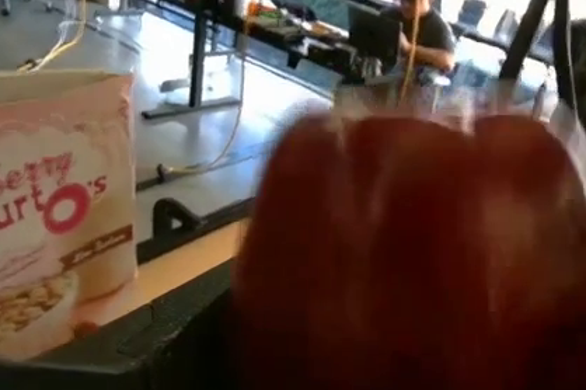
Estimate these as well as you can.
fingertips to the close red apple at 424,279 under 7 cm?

yep

